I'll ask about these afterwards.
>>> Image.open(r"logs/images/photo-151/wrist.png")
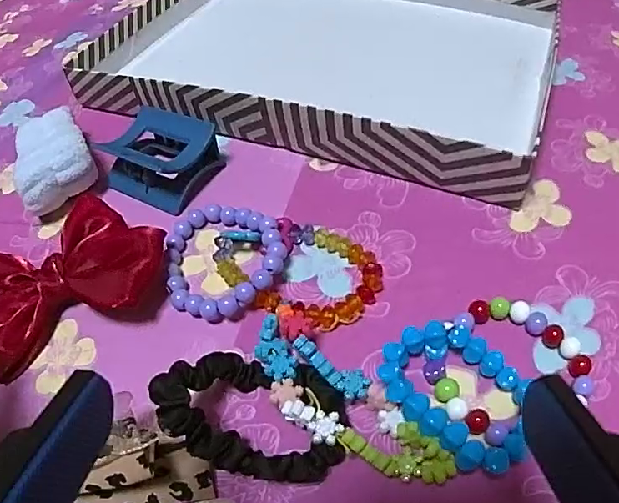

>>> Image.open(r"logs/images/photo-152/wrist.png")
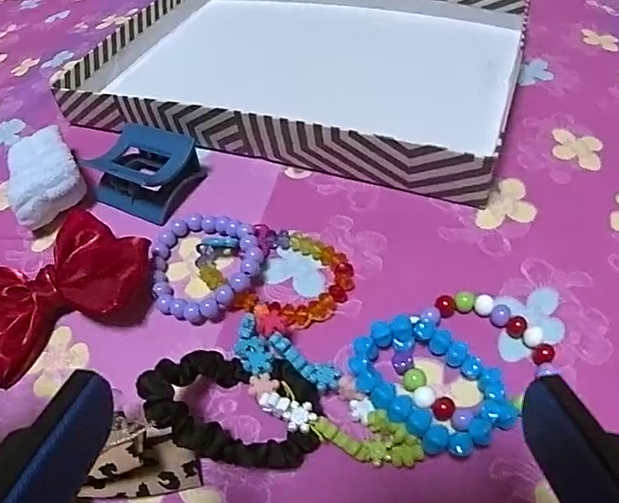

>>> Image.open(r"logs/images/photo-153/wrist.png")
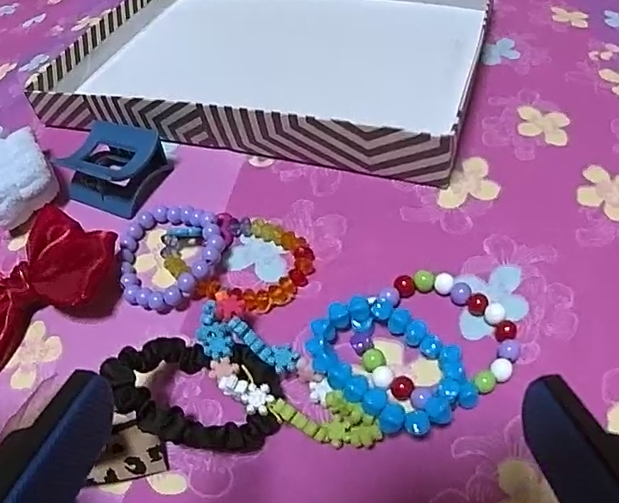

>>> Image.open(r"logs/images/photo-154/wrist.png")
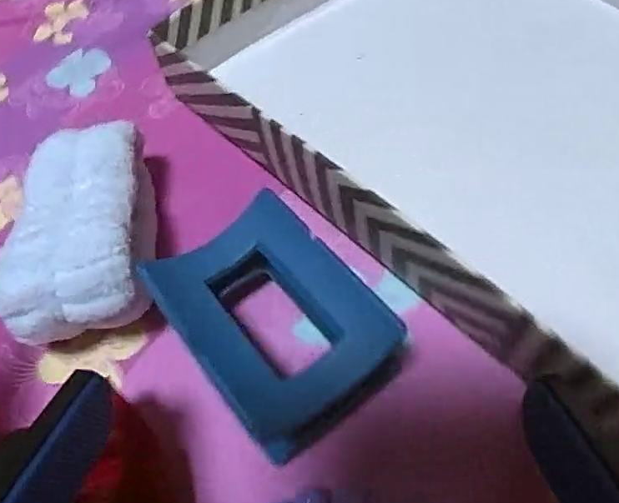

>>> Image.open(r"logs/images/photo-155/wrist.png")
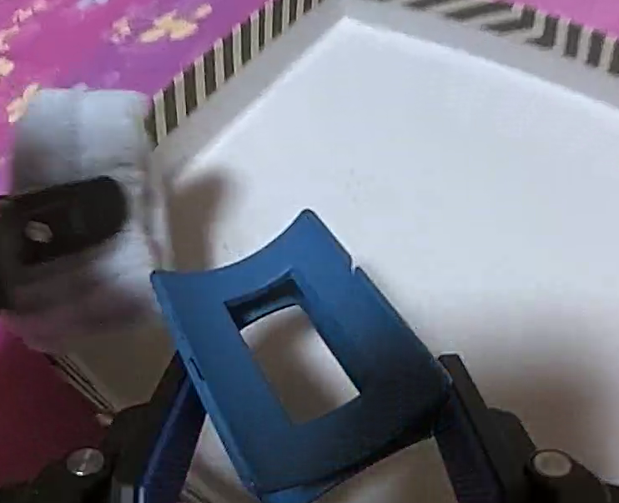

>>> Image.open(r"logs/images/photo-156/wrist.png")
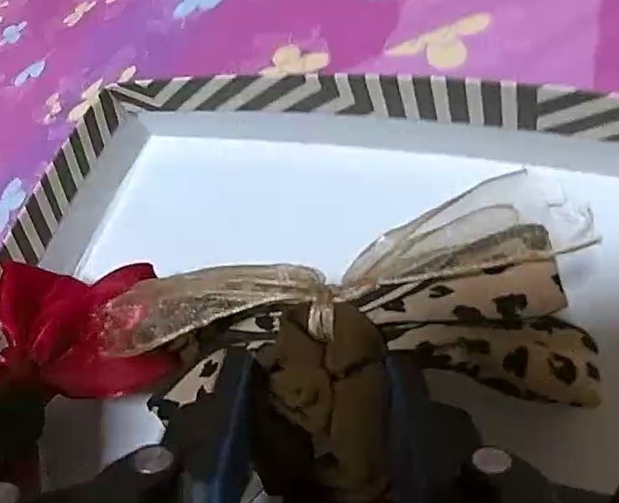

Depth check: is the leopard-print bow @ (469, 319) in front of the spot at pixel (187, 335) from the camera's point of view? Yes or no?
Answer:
yes
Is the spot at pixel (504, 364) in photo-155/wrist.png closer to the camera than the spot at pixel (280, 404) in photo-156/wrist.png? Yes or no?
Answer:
no
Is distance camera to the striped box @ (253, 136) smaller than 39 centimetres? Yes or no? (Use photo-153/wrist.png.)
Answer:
yes
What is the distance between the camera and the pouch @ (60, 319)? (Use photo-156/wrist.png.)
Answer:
about 16.3 centimetres
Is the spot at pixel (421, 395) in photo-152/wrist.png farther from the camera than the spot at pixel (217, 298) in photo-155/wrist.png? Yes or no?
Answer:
yes
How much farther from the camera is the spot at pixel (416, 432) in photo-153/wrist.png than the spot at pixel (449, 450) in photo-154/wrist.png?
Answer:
4.4 centimetres
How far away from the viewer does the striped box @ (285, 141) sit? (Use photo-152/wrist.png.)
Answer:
about 28.9 centimetres
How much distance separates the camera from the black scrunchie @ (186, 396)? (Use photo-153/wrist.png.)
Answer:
about 21.5 centimetres
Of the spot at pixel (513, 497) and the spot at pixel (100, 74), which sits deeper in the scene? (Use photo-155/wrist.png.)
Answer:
the spot at pixel (100, 74)
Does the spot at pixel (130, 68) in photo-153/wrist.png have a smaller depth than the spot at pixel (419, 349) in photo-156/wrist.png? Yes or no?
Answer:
no
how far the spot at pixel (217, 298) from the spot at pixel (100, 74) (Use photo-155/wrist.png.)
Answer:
about 24.5 centimetres
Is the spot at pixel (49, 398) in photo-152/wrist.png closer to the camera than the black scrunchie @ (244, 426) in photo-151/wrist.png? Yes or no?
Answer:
no
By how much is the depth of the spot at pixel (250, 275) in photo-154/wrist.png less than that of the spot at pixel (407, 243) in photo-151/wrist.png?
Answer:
8.7 centimetres
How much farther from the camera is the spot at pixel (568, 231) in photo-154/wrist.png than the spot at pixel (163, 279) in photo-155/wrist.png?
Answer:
3.4 centimetres
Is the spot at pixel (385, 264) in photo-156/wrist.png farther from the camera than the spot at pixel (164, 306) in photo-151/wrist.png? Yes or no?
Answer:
no
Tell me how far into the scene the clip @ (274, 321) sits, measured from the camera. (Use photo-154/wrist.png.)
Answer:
about 16.1 centimetres
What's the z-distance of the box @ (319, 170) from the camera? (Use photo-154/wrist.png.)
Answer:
about 15.2 centimetres
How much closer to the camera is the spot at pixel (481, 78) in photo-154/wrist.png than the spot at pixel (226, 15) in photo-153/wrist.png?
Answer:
23.1 centimetres
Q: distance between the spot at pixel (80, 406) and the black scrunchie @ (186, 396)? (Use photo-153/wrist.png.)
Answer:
about 12.5 centimetres
